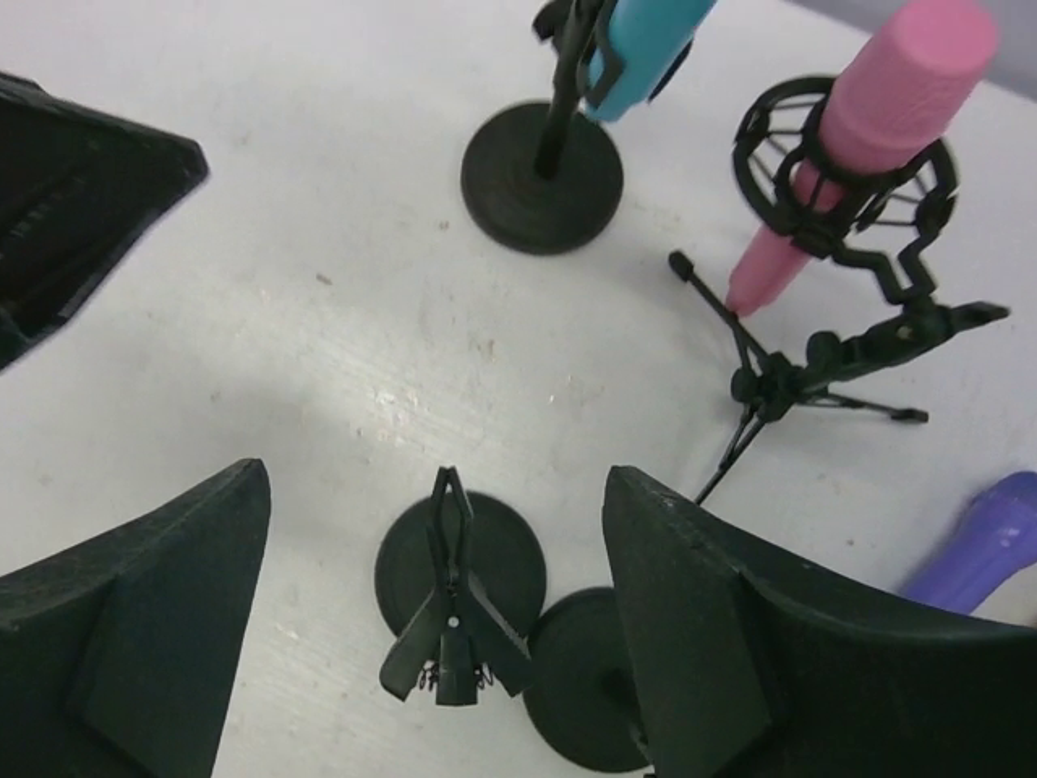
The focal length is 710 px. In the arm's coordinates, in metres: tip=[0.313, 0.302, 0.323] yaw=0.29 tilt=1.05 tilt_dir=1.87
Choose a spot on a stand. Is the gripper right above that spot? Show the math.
Stand: pixel (460, 576)
Where the gripper would land: (448, 502)
Error right in the picture ≈ 0.006 m
Error up in the picture ≈ -0.029 m
Picture right, in the arm's axes = (cos(yaw), sin(yaw)) = (cos(0.29), sin(0.29)) = (0.958, 0.286)
Picture up, in the arm's axes = (-sin(yaw), cos(yaw)) = (-0.286, 0.958)
Move = error right × picture right + error up × picture up = 0.006 × (0.958, 0.286) + (-0.029) × (-0.286, 0.958) = (0.014, -0.026) m
Target = tip + move = (0.313, 0.302) + (0.014, -0.026) = (0.327, 0.276) m
Distance to move = √(0.014² + (-0.026)²) = 0.030 m
Lined up (within 0.02 m)? 0.030 ≥ 0.02, so no
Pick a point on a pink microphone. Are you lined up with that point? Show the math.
Pink microphone: pixel (909, 80)
Where the gripper would land: (448, 502)
Error right in the picture ≈ 0.169 m
Error up in the picture ≈ 0.147 m
Picture right, in the arm's axes = (cos(yaw), sin(yaw)) = (cos(0.29), sin(0.29)) = (0.958, 0.286)
Picture up, in the arm's axes = (-sin(yaw), cos(yaw)) = (-0.286, 0.958)
Move = error right × picture right + error up × picture up = 0.169 × (0.958, 0.286) + 0.147 × (-0.286, 0.958) = (0.120, 0.189) m
Target = tip + move = (0.313, 0.302) + (0.120, 0.189) = (0.433, 0.491) m
Distance to move = √(0.120² + 0.189²) = 0.224 m
Lined up (within 0.02 m)? 0.224 ≥ 0.02, so no
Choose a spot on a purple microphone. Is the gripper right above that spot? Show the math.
Purple microphone: pixel (1018, 517)
Where the gripper would land: (448, 502)
Error right in the picture ≈ 0.348 m
Error up in the picture ≈ -0.010 m
Picture right, in the arm's axes = (cos(yaw), sin(yaw)) = (cos(0.29), sin(0.29)) = (0.958, 0.286)
Picture up, in the arm's axes = (-sin(yaw), cos(yaw)) = (-0.286, 0.958)
Move = error right × picture right + error up × picture up = 0.348 × (0.958, 0.286) + (-0.010) × (-0.286, 0.958) = (0.336, 0.090) m
Target = tip + move = (0.313, 0.302) + (0.336, 0.090) = (0.649, 0.392) m
Distance to move = √(0.336² + 0.090²) = 0.348 m
Lined up (within 0.02 m)? 0.348 ≥ 0.02, so no
